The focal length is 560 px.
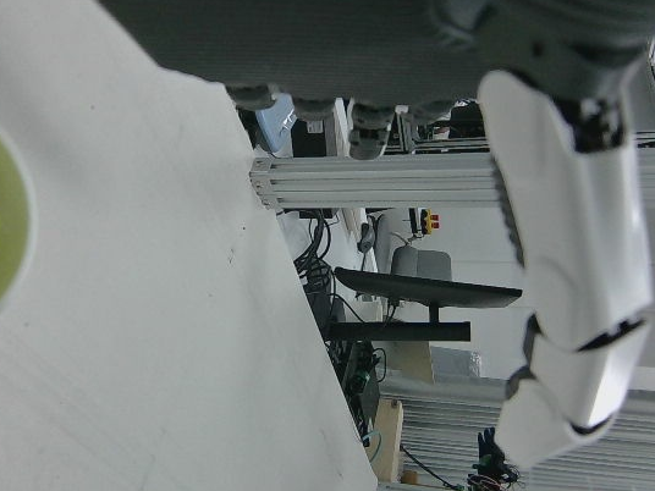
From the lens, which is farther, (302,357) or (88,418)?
(302,357)

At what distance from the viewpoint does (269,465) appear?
33.41 inches

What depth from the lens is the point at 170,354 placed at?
0.543 meters

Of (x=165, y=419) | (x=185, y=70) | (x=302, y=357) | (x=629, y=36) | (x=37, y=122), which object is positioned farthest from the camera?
(x=302, y=357)

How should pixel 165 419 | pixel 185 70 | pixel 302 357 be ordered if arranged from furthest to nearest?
pixel 302 357 > pixel 165 419 > pixel 185 70

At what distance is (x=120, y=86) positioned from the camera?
1.485ft

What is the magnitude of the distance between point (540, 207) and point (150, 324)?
43.2 centimetres

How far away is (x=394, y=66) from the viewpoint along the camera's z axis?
3.83 inches

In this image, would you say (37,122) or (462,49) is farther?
(37,122)

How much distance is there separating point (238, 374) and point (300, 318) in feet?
0.808

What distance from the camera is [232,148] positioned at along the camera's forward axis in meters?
0.656

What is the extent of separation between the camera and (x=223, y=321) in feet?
2.134

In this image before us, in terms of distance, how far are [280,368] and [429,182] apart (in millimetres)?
377

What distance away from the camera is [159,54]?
0.098 m

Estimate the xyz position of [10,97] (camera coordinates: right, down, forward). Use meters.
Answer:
(-0.202, -0.095, 0.354)

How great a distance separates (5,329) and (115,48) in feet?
0.762

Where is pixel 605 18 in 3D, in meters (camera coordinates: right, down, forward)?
(0.036, -0.029, 0.073)

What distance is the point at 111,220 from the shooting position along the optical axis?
0.451 m

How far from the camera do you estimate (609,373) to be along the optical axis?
0.779 feet

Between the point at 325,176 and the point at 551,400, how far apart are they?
472 millimetres

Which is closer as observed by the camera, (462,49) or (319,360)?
(462,49)

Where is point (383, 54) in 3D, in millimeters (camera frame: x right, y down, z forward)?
(9, -32, 94)

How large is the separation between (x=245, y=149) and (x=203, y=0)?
0.614 metres
